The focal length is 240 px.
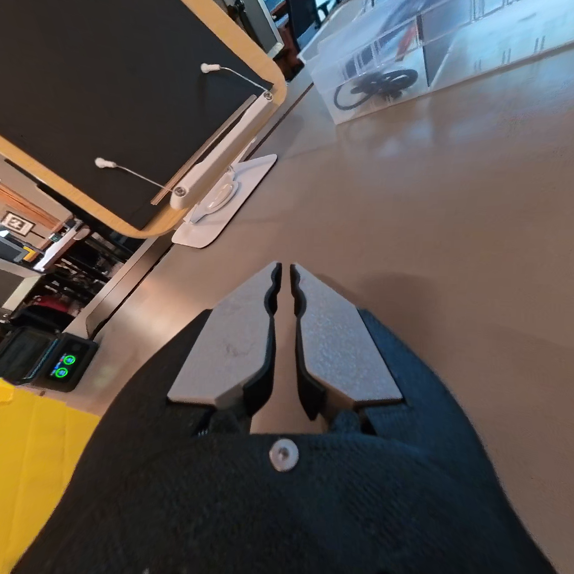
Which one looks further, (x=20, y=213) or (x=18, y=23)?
(x=20, y=213)

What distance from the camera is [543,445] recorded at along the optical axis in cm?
10.1

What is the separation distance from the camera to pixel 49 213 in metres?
3.668

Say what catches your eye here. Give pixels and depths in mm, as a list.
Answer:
- black board (108, 93): 284 mm
- white stand (223, 201): 429 mm

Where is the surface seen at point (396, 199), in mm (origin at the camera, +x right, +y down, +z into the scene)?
(102, -82, 224)

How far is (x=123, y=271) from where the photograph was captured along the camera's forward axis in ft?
1.787

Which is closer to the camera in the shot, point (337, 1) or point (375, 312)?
point (375, 312)

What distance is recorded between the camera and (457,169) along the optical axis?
206 mm

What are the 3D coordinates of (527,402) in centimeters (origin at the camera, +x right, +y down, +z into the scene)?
(10.9, 5.3, 11.0)

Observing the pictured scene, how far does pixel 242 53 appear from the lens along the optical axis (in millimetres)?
350

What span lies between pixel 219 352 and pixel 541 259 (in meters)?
0.182

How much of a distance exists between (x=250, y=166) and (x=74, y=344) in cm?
42.2

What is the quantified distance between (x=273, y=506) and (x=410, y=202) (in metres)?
0.234

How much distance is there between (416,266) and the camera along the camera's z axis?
0.577ft

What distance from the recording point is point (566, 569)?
83mm

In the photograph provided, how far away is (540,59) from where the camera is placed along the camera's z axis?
228 millimetres

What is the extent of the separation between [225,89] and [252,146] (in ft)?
0.761

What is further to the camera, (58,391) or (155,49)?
(58,391)
